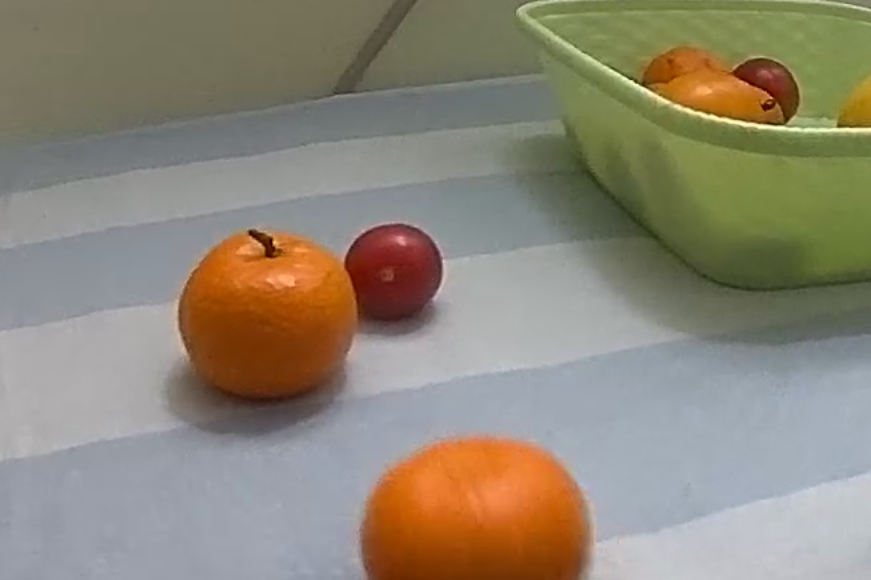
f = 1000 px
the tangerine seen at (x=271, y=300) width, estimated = 42 millimetres.
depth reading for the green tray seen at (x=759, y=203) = 259 millimetres.
